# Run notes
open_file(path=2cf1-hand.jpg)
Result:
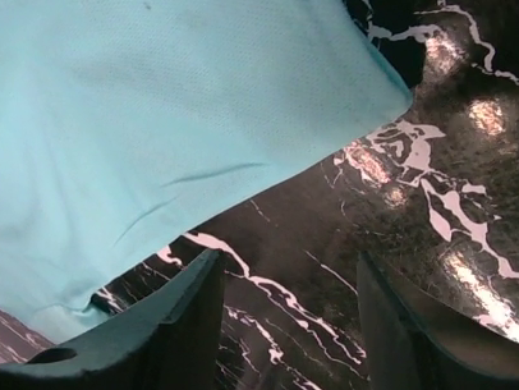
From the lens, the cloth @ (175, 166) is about 0.233 metres away.
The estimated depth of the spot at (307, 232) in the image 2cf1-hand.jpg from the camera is 0.223 metres.
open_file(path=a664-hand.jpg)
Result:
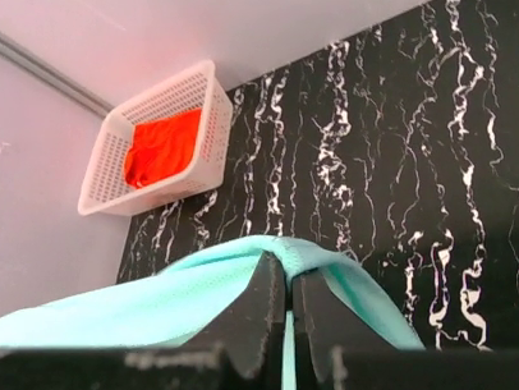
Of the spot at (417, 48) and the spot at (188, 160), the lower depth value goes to the spot at (417, 48).
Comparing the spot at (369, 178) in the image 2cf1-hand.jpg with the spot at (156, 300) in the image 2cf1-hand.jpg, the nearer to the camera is the spot at (156, 300) in the image 2cf1-hand.jpg.
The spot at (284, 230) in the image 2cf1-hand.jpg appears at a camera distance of 0.232 metres.
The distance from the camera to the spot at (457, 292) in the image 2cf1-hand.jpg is 0.203 metres.
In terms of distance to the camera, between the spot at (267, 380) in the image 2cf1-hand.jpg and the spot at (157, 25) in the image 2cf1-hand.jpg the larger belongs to the spot at (267, 380) in the image 2cf1-hand.jpg.
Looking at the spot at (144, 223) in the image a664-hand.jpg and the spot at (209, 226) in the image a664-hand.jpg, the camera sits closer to the spot at (209, 226) in the image a664-hand.jpg.
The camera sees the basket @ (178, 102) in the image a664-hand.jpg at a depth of 1.060 metres.
